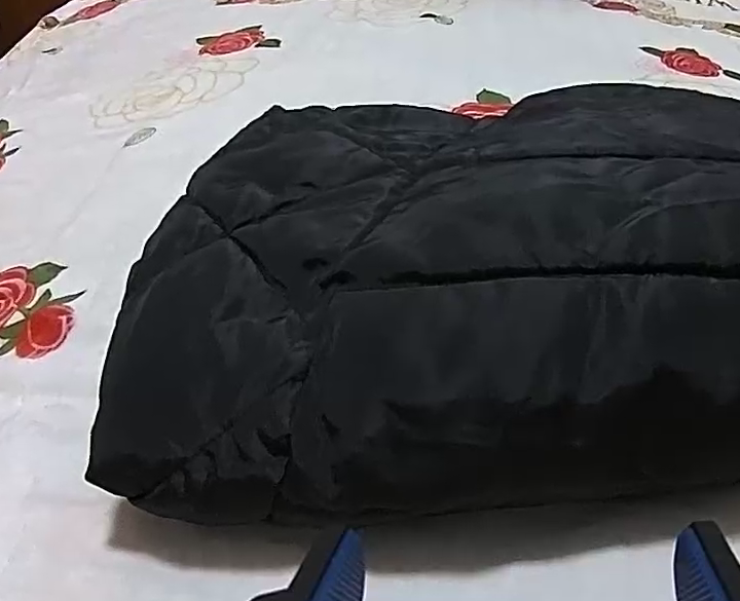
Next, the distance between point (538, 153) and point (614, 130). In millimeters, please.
Around 41 millimeters.

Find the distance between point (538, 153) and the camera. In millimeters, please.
267 millimeters.

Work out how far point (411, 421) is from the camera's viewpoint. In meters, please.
Somewhere near 0.192 meters.

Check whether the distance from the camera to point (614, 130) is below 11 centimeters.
No.

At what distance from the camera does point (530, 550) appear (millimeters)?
It's 210 millimeters away.

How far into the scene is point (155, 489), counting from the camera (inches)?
Its depth is about 8.1 inches.

